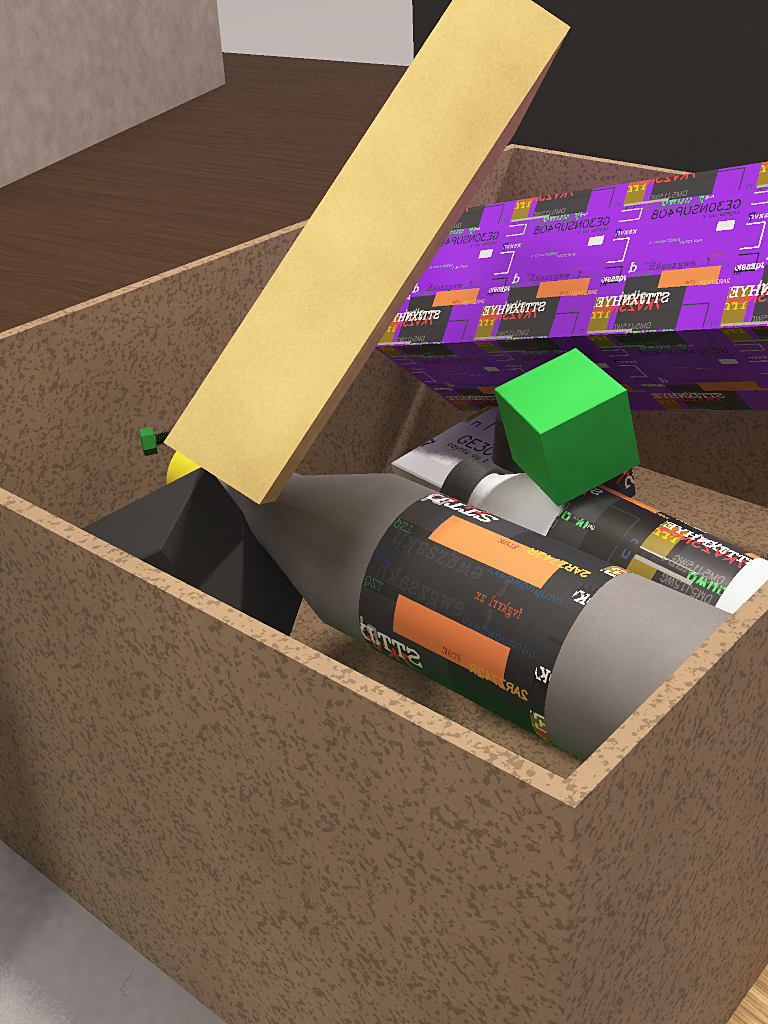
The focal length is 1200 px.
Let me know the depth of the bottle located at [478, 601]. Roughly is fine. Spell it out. three hundred seventy-five millimetres
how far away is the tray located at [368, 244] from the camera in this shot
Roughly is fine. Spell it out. three hundred thirty-nine millimetres
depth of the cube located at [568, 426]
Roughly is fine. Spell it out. four hundred thirty-four millimetres
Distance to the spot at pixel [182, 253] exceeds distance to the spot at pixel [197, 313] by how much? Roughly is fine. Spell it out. two thousand seven hundred seventy-nine millimetres
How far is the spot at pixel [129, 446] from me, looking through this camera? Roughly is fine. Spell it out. five hundred six millimetres
